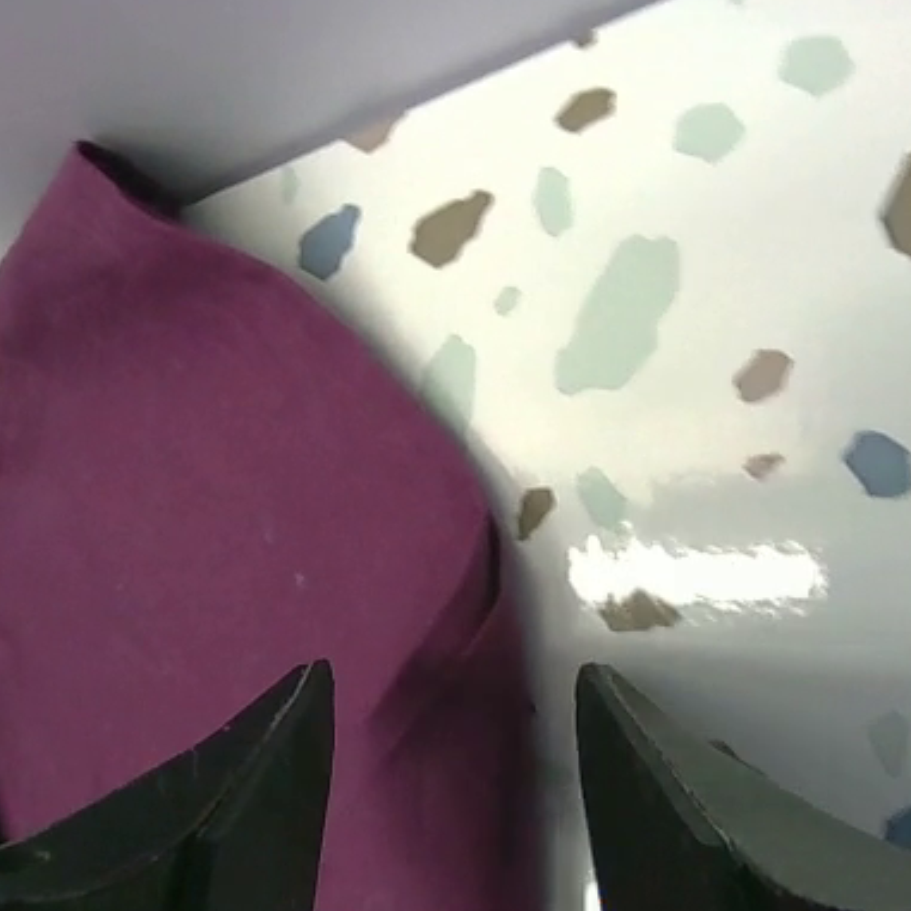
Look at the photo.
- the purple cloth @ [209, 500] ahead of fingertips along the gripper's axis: 2.5 inches
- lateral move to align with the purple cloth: 2.2 inches to the left
